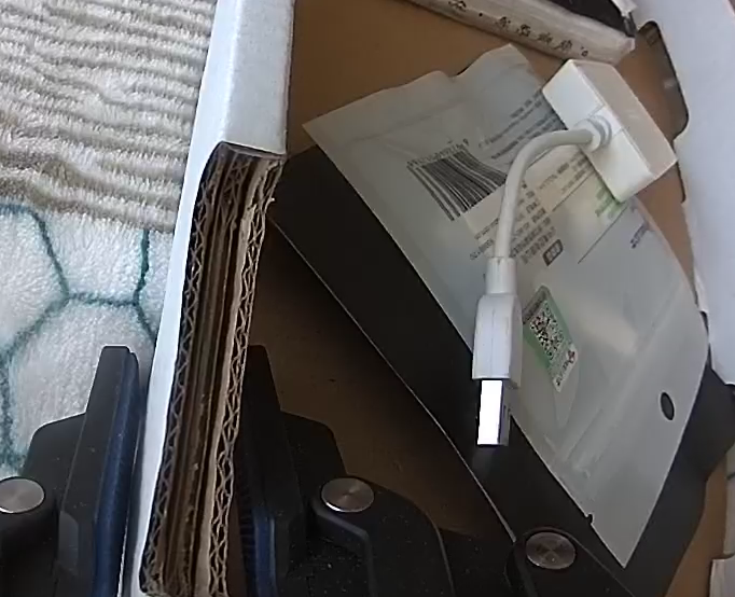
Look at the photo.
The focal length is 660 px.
Give a pixel on a white charger, and its distance along the optical axis in mm. 604,128, 171 millimetres
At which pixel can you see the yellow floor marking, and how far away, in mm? Not found
